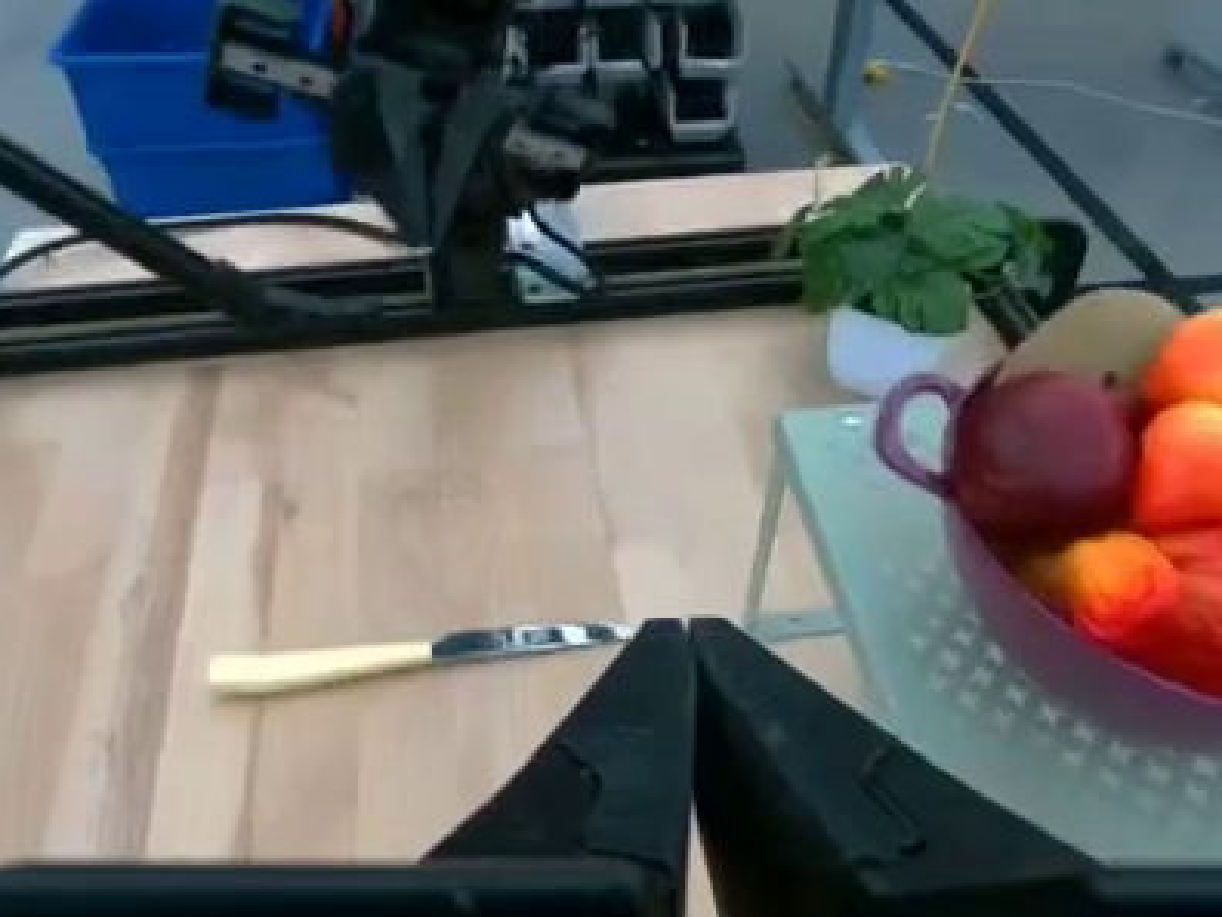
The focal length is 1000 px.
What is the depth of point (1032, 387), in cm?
26.8
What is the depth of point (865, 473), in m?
0.392
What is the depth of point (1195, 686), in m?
0.256
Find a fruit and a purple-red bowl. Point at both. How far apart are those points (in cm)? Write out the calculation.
Fruit: pixel (1214, 514), depth ≈ 25.7 cm
Purple-red bowl: pixel (1047, 622), depth ≈ 25.8 cm
Gap in the image plane ≈ 5.2 cm
Depth gap = 25.8 - 25.7 = 0.1 cm
Straight-line distance = √(gap in the image plane² + depth gap²) = √(5.2² + 0.1²) = 5.2 cm
